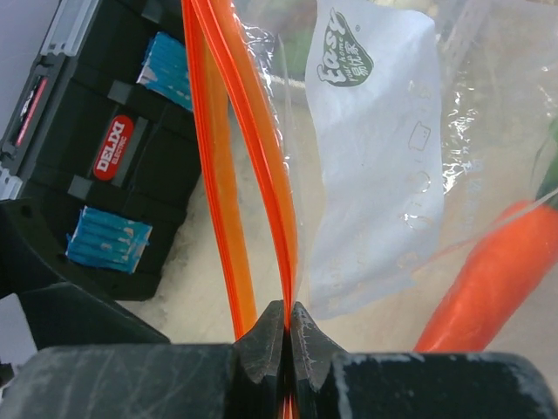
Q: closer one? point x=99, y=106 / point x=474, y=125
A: point x=474, y=125
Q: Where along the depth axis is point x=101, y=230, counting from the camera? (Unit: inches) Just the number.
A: 17.8
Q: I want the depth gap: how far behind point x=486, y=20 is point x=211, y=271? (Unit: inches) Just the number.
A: 6.0
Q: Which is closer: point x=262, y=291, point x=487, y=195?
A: point x=487, y=195
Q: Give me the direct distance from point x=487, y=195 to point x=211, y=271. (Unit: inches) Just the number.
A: 13.3
